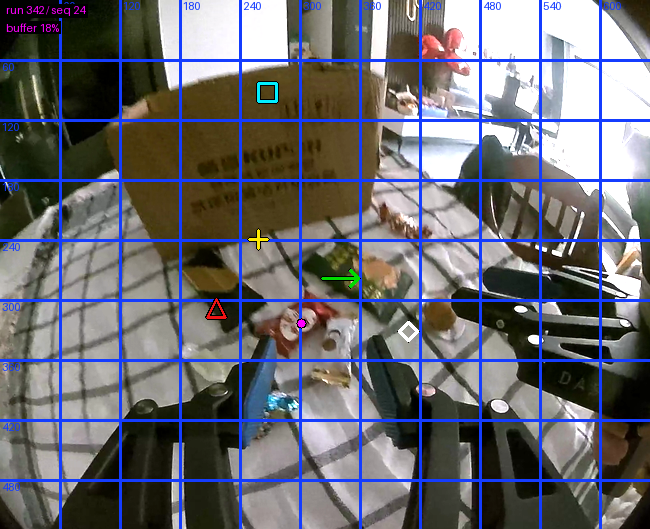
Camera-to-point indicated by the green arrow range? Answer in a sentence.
The point indicated by the green arrow has a depth from the camera of 20.5 cm.
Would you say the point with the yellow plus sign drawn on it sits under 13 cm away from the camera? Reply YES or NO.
NO.
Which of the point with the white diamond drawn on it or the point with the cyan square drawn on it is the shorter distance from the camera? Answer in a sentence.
Between the point with the white diamond drawn on it and the point with the cyan square drawn on it, the one more in the foreground is the point with the cyan square drawn on it.
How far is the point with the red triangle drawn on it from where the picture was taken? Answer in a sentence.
The camera is separated from the point with the red triangle drawn on it by 18.6 cm.
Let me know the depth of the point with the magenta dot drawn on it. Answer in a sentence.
The distance from the camera to the point with the magenta dot drawn on it is 17.0 cm.
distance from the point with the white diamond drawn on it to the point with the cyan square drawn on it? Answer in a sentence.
The distance separating the point with the white diamond drawn on it and the point with the cyan square drawn on it is roughly 20.5 cm.
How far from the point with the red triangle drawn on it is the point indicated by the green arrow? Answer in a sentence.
A straight line from the point indicated by the green arrow to the point with the red triangle drawn on it would be 11.5 cm long.
